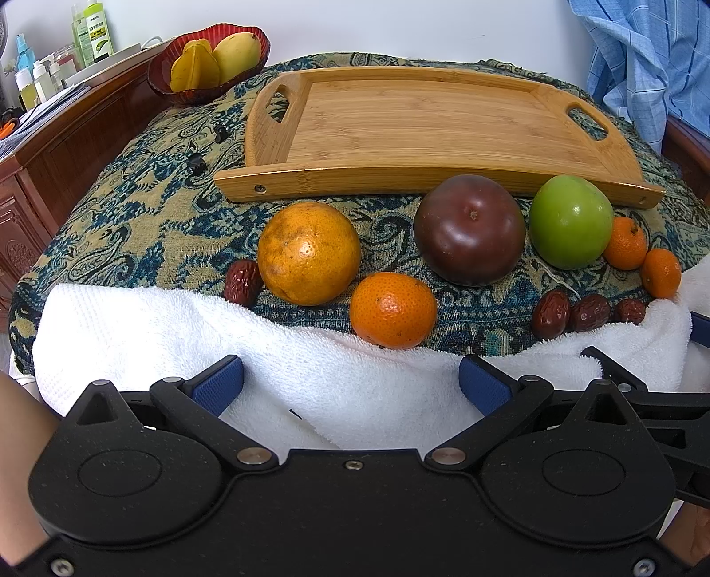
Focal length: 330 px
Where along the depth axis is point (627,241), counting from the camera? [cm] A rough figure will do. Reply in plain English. Roughly 17 cm.
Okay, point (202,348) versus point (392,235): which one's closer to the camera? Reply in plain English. Point (202,348) is closer.
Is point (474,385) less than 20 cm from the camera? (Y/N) Y
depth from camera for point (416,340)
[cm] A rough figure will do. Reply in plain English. That's 15 cm.
